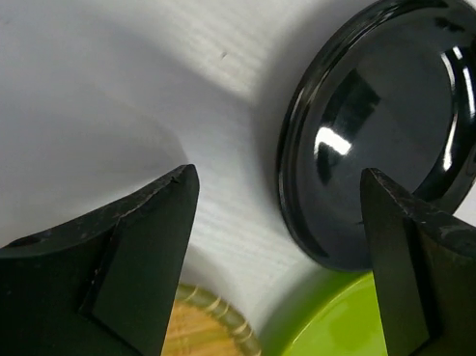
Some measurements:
Input: What's the approach distance from the fingertips to the glossy black plate near (x=398, y=97) in cm? Reply in plain English.
Output: The remaining forward travel before the fingers are even with the glossy black plate near (x=398, y=97) is 5.9cm.
Input: How far left or right of the fingertips is the lime green plate near (x=331, y=326) in cm? Reply in plain English.
Output: To be in line with the lime green plate near (x=331, y=326), the fingertips should slide 3.0cm to the right.
Input: Fingertips to the woven bamboo plate near (x=207, y=331): how far in cm? Reply in plain English.
Output: From the end effector fingertips to the woven bamboo plate near (x=207, y=331) it is 8.2cm.
Input: need to line the fingers up with the glossy black plate near (x=398, y=97), which way, left or right? Reply in plain English.
Output: To grasp the glossy black plate near (x=398, y=97), the jaws have to slide right.
